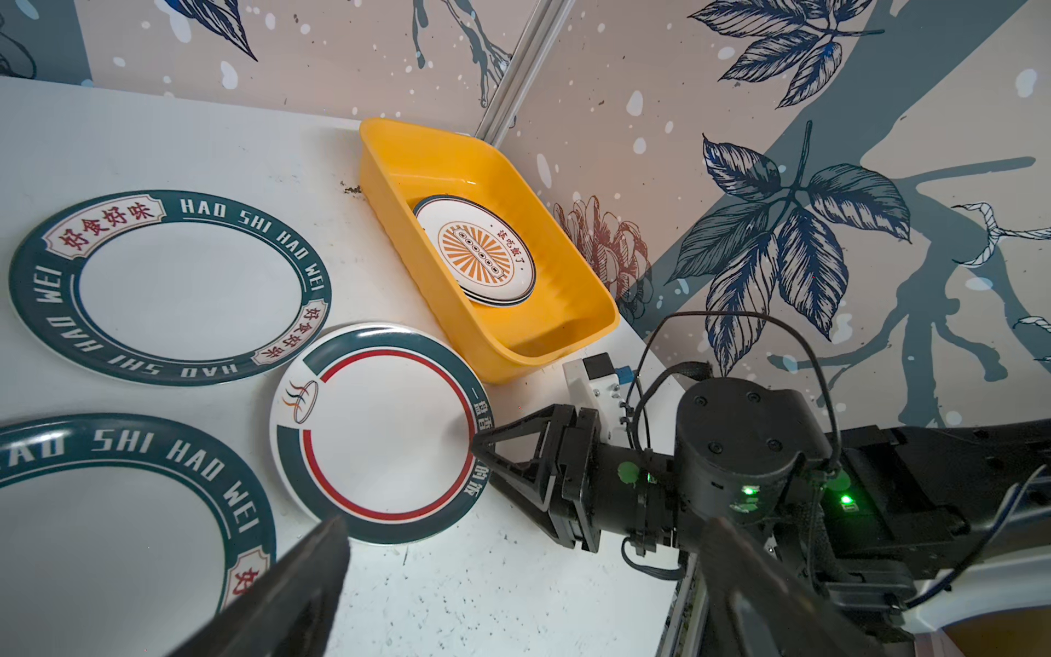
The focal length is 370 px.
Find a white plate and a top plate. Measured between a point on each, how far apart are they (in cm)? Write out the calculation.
White plate: pixel (381, 402), depth ≈ 32.3 cm
Top plate: pixel (483, 249), depth ≈ 51.4 cm
Offset in the image plane ≈ 17.3 cm
Depth offset = 51.4 - 32.3 = 19.1 cm
Distance = sqrt(offset in the image plane^2 + depth offset^2) = sqrt(17.3^2 + 19.1^2) = 25.8 cm
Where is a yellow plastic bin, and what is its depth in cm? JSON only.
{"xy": [417, 162], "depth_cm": 53.0}
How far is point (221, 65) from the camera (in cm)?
42.0
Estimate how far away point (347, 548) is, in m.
0.097
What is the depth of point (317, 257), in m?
0.354
